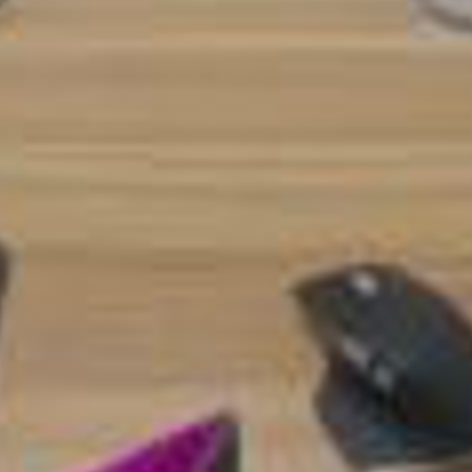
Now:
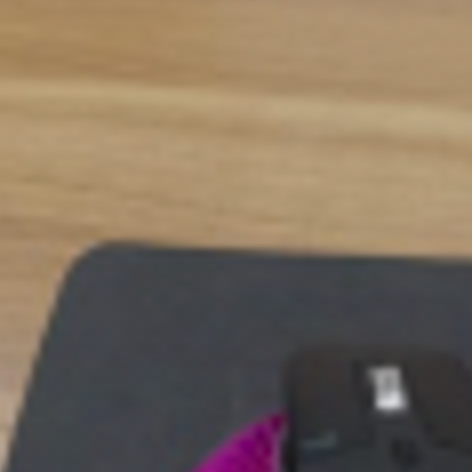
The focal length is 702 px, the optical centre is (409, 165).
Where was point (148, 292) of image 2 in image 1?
out of view
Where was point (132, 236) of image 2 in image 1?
out of view
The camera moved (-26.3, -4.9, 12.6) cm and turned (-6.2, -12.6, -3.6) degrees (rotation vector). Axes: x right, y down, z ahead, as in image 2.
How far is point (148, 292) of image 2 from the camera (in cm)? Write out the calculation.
Match in image 1: out of view, so can't triangulate
Depth by eye ≈ 25.7 cm
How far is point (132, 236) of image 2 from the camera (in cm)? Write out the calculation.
Match in image 1: out of view, so can't triangulate
Depth by eye ≈ 27.6 cm
